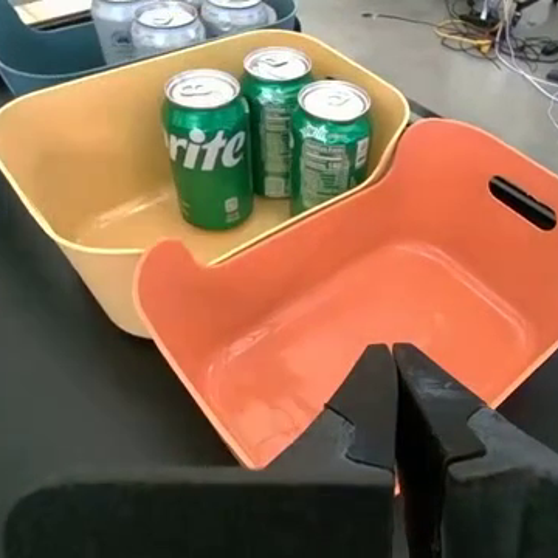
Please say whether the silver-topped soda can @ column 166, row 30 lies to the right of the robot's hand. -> no
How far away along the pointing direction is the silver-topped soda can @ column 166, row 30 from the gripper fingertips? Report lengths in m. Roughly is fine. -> 0.39
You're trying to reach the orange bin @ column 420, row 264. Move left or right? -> right
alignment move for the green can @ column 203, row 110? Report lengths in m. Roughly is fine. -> 0.11 left; 0.04 up
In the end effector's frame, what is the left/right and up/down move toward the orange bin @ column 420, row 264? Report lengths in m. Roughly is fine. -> 0.06 right; 0.08 down
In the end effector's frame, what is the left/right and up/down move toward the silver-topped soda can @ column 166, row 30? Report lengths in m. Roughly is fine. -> 0.16 left; 0.11 up
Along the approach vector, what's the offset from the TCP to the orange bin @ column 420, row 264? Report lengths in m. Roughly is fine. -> 0.32
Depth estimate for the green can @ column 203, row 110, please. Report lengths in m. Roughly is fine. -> 0.35
